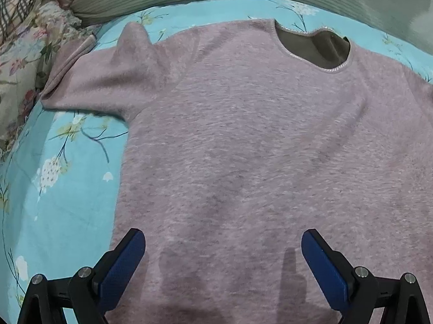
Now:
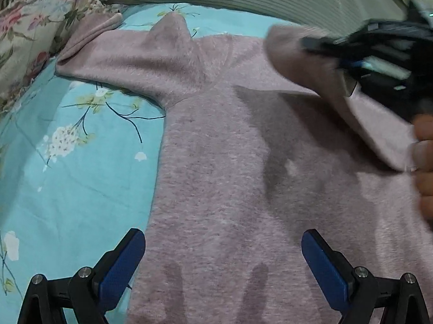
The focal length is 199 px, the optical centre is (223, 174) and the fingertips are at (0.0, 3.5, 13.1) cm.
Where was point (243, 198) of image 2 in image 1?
[193, 210]
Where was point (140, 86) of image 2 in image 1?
[105, 106]
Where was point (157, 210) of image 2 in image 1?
[115, 230]
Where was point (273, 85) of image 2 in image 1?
[244, 69]
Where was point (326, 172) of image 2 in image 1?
[308, 162]
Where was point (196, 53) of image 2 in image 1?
[157, 57]
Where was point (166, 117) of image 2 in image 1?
[129, 131]
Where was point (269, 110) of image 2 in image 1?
[234, 99]
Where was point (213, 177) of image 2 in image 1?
[169, 188]
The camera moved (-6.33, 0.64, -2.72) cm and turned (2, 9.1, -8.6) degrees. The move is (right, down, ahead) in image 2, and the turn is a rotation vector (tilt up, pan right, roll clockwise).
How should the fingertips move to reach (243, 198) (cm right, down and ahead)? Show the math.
In image 1: (193, 210)
Lens distortion: small
With the camera's turn undone = (193, 210) rotated by (-2, -9.1, 8.6) degrees = (153, 211)
Shift in x = 153 - 243 = -90 px
Pixels from centre = 153 - 223 = -70 px
Depth = (focal length * move right - pixels from centre * move ahead) / shift = (199 * (-6.33) - (-70) * (-2.72)) / (-90) = (-1259.67 - 190.4) / (-90) = -1450.07 / (-90) = 16.1 cm
Right of the camera = (x - centre x) * depth / focal length = (243 - 223) * 16.1 / 199 = 1.6 cm
Down from the camera = (y - centre y) * depth / focal length = (198 - 174) * 16.1 / 199 = 1.9 cm
Offset = (right, down, depth) - fingertips = (1.6, 1.9, 16.1) - (0.0, 3.5, 13.1) = (1.6, -1.6, 3.0) cm
Between the fingers? no
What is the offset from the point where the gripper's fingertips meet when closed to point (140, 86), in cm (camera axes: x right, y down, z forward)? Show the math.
In image 1: (105, 106)
Lens distortion: too large to triangulate
Depth by eye ≈ 21.8 cm
Right of the camera ≈ -10.4 cm
Down from the camera ≈ -11.2 cm
Offset = (right, down, depth) - fingertips = (-10.4, -11.2, 21.8) - (0.0, 3.5, 13.1) = (-10.4, -14.7, 8.7) cm
Between the fingers? no
